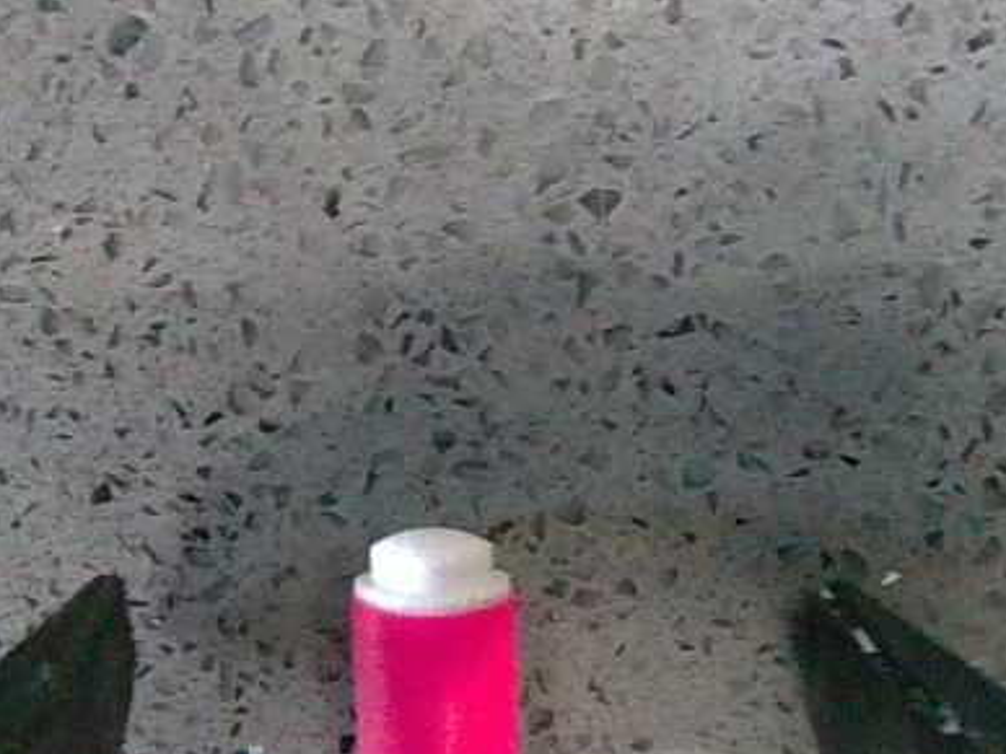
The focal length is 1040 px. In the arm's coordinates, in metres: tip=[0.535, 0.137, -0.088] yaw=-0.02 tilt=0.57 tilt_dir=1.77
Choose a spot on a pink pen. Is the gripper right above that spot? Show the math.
Pink pen: at (434, 610)
Where the gripper would land: (445, 614)
Error right in the image ≈ 0.000 m
Error up in the image ≈ 0.003 m
Image right, in the arm's axes = (cos(yaw), sin(yaw)) = (cos(-0.02), sin(-0.02)) = (1.000, -0.020)
Image up, in the arm's axes = (-sin(yaw), cos(yaw)) = (0.020, 1.000)
Move = error right · image right + error up · image up = 0.000 · (1.000, -0.020) + 0.003 · (0.020, 1.000) = (0.000, 0.003) m
Goal = tip + move = (0.535, 0.137) + (0.000, 0.003) = (0.535, 0.140) m
Length of the move = √(0.000² + 0.003²) = 0.003 m
Lined up (within 0.02 m)? 0.003 < 0.02, so yes
